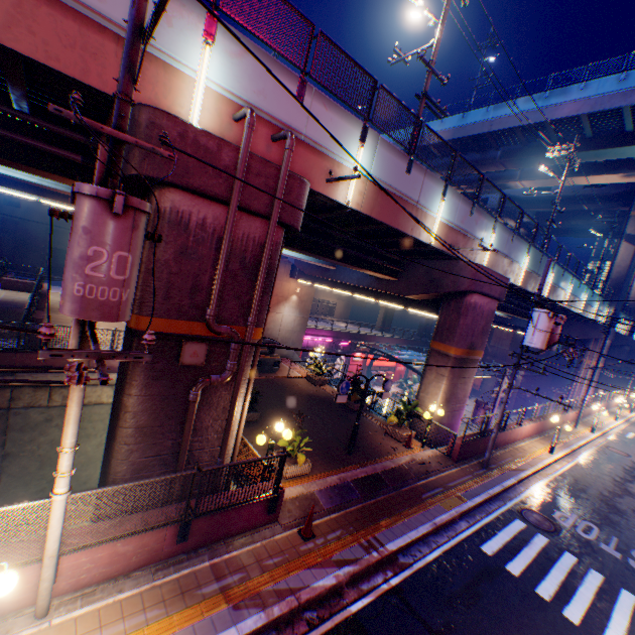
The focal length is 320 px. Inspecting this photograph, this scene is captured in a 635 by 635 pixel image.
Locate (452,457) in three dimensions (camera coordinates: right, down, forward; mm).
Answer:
(6257, 6484, 14984)

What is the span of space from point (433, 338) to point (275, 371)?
1017 cm

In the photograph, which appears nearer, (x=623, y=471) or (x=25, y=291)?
(x=623, y=471)

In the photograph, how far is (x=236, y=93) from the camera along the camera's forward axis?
7.76 m

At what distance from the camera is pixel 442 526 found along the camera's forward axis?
35.0 ft

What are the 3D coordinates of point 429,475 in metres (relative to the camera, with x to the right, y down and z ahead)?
(4.65, 6.52, 13.34)

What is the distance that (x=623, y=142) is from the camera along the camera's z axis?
1037 inches

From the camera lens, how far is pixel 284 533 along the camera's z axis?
28.2 ft

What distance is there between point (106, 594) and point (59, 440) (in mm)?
11275

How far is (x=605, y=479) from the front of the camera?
17815 mm

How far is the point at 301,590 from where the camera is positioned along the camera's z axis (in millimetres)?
7168

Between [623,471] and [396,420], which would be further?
[623,471]

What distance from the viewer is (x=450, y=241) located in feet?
48.0

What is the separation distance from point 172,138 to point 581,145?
119 feet

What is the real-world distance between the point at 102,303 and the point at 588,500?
20611 millimetres

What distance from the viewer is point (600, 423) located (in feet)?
97.3

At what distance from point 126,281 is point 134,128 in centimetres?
409

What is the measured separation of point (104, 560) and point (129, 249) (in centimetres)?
625

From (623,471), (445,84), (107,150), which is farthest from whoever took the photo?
(623,471)

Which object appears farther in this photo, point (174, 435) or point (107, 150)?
point (174, 435)

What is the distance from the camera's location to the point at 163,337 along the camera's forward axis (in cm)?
741

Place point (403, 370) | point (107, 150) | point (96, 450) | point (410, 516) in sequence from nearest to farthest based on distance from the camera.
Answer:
point (107, 150)
point (410, 516)
point (96, 450)
point (403, 370)

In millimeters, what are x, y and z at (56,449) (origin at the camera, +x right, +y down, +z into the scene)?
(-11701, 5899, 14524)
